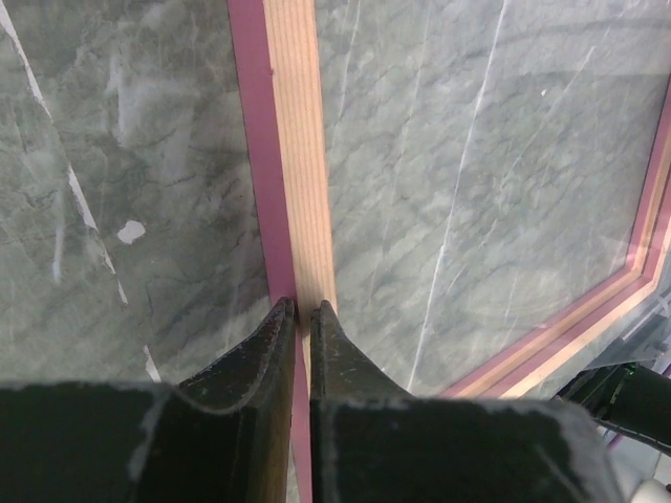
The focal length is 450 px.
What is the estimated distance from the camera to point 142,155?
4.76 inches

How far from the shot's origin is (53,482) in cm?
2.9

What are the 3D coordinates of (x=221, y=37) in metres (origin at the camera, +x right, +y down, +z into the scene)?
(-0.031, -0.059, 0.124)

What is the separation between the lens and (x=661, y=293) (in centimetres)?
46.5

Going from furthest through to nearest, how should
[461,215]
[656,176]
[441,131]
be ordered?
[656,176] → [461,215] → [441,131]

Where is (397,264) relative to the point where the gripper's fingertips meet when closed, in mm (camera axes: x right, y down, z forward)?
(37, -13, 50)

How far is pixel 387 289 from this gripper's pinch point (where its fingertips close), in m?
0.06

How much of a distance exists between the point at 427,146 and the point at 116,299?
0.425ft

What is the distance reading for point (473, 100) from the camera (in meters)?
0.20

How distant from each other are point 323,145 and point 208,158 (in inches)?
1.35

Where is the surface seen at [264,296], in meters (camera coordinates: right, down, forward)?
(-0.025, 0.016, 0.161)

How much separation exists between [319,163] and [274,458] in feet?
0.27

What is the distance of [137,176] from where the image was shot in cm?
12.2

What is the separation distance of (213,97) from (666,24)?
0.983ft

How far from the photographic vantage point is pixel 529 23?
0.20 meters

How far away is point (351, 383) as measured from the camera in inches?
3.20

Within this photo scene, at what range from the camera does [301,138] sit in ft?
0.42

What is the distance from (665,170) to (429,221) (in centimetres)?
25.1

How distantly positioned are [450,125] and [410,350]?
10.8 centimetres

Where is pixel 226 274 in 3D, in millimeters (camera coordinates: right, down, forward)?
(-36, 7, 148)

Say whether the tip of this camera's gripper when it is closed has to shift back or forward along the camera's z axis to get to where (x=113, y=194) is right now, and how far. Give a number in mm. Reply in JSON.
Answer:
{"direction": "back", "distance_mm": 30}

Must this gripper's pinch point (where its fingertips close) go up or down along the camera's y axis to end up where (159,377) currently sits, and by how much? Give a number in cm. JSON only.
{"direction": "down", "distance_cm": 2.3}

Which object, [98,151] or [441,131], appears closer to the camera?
[98,151]

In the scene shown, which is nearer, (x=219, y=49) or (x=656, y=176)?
(x=219, y=49)

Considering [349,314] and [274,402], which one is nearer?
[274,402]

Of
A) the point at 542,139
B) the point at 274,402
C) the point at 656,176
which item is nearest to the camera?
the point at 274,402

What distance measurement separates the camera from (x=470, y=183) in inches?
8.37
